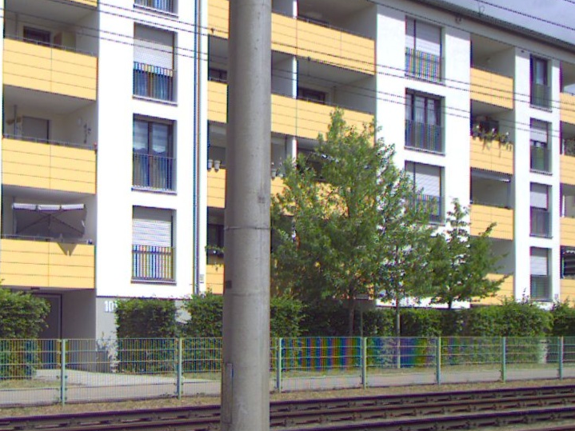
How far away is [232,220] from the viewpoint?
225 inches

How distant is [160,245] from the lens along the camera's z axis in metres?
24.7

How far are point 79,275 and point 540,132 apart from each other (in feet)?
80.9

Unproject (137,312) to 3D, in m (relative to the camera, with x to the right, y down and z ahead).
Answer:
(-4.03, 2.49, 21.09)

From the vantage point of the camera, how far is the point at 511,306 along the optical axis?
31072 mm

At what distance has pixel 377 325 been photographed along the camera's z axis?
28.3 metres

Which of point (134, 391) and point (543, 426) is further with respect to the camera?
point (134, 391)

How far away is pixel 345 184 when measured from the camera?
26.1m

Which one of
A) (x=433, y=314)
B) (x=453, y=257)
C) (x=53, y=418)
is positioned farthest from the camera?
(x=453, y=257)

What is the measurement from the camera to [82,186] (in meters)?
22.9

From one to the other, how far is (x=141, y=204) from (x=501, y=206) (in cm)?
1841

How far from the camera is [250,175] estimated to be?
5.74 metres

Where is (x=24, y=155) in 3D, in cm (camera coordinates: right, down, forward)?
(-738, -171, 2163)

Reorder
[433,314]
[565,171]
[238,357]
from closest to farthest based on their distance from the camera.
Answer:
1. [238,357]
2. [433,314]
3. [565,171]

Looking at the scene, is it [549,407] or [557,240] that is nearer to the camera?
[549,407]

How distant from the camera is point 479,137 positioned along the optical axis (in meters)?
36.3

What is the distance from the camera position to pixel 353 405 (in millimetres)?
13608

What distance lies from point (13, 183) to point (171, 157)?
17.3 feet

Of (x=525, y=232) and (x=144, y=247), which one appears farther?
(x=525, y=232)

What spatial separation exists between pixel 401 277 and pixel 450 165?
9144 millimetres

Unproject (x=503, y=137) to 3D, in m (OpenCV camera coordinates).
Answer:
(8.96, -3.11, 37.52)

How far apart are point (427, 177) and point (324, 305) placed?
31.3ft

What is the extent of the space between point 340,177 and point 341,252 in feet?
9.55
